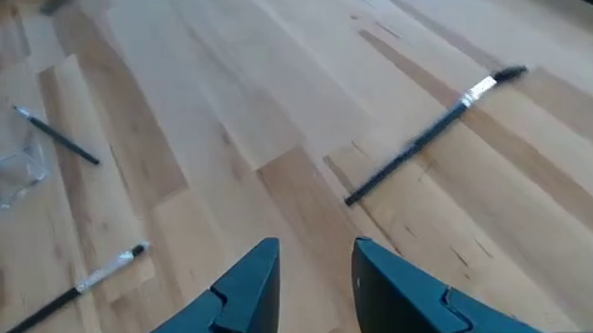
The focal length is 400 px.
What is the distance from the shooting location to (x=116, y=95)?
1.169 feet

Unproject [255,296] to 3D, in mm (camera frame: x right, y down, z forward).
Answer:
(-7, 23, 69)

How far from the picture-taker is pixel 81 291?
0.252 metres

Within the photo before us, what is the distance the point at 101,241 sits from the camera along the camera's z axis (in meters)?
0.272

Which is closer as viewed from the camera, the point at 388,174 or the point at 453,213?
the point at 453,213

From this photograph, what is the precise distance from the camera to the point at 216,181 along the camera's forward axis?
0.924 feet

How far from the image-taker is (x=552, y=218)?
0.731ft

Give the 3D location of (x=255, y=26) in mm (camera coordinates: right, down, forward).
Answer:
(-38, -128, 370)

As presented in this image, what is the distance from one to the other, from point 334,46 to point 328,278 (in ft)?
0.642

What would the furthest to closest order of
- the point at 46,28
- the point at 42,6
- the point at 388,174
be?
the point at 42,6
the point at 46,28
the point at 388,174

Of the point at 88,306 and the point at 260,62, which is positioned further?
the point at 260,62

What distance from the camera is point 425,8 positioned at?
0.338 metres

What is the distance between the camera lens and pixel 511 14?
1.034 feet

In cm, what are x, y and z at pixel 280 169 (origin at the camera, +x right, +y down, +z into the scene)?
(-1.1, 0.2, 27.7)

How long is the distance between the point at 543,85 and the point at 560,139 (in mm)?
45

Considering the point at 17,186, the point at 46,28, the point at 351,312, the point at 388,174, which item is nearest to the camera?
the point at 351,312

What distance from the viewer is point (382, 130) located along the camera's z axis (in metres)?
0.279

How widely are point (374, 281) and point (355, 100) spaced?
227mm

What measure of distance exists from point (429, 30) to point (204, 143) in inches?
7.83

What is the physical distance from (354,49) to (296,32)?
5.9 cm

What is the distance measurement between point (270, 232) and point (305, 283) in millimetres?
40

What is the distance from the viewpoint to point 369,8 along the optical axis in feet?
1.156
